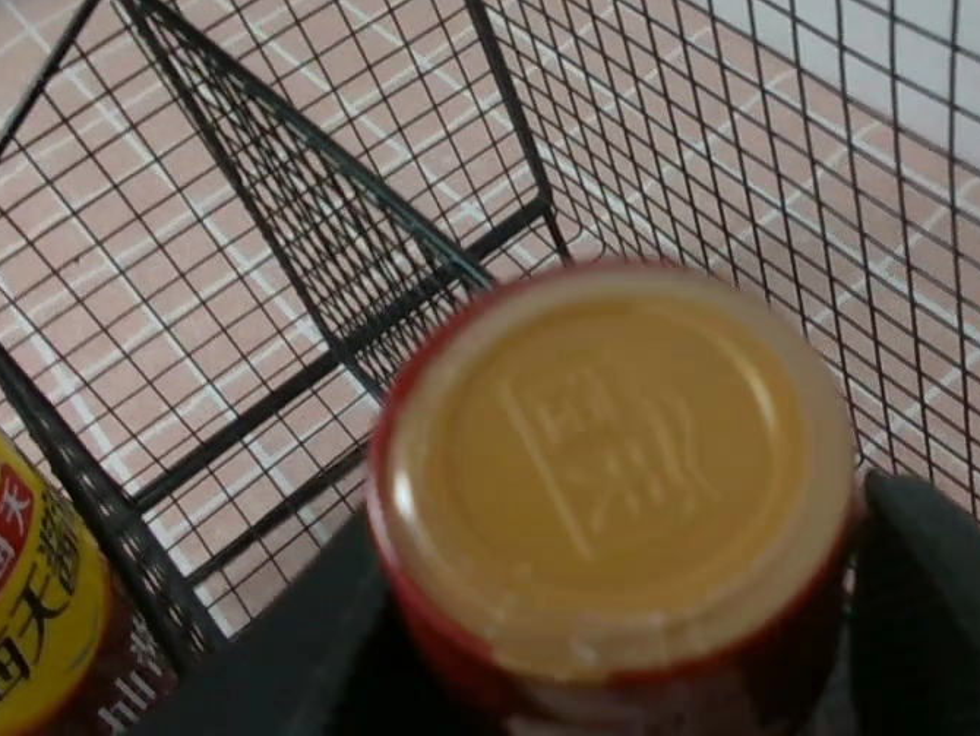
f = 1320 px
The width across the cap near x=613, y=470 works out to 1.2 in.
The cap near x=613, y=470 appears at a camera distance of 3.4 in.
